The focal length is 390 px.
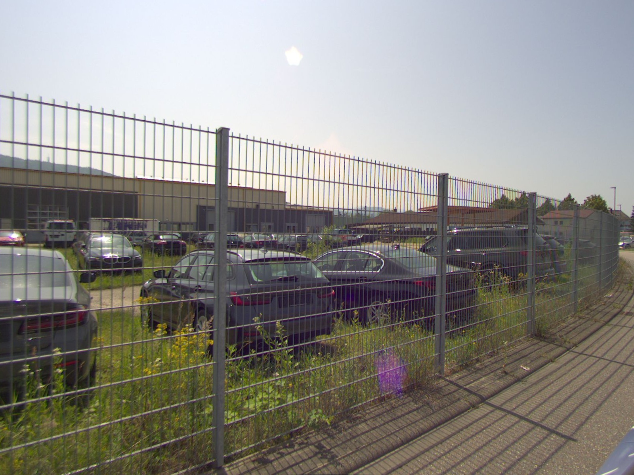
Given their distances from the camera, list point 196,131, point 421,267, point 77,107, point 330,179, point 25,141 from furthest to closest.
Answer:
point 421,267, point 330,179, point 196,131, point 77,107, point 25,141

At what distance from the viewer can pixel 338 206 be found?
3.26 m

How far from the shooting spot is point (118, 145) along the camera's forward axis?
2.17 meters

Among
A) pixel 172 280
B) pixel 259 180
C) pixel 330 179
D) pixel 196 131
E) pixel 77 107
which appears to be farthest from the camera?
pixel 172 280

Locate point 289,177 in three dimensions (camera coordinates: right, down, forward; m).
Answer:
(-0.19, -0.41, 2.79)

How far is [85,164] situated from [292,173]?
128 centimetres

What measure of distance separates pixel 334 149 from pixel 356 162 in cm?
27

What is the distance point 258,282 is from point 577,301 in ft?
20.6

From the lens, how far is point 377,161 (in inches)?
132

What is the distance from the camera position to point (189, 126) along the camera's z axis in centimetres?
237

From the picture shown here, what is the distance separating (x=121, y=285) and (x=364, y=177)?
37.8 feet

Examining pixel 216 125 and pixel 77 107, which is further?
pixel 216 125

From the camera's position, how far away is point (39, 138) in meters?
1.90

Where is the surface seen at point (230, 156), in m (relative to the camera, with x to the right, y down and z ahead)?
(-0.54, -0.49, 2.47)

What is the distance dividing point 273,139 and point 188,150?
1.89ft

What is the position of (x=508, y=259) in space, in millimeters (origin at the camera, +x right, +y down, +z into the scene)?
(2554, 278, 5145)

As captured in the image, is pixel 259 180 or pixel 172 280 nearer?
pixel 259 180

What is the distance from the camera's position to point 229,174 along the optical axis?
246 cm

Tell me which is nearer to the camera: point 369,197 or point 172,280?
point 369,197

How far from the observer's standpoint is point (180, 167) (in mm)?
2322

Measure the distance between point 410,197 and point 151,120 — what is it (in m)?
2.34

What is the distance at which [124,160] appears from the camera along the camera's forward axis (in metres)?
2.13

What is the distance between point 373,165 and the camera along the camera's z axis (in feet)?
11.2
